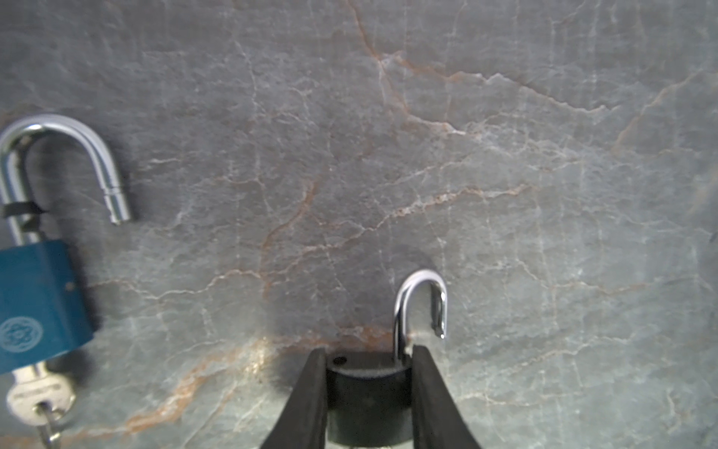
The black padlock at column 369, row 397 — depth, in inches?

3.2

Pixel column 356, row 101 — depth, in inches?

3.8

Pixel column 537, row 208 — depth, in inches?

4.2

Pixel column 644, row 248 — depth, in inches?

4.5

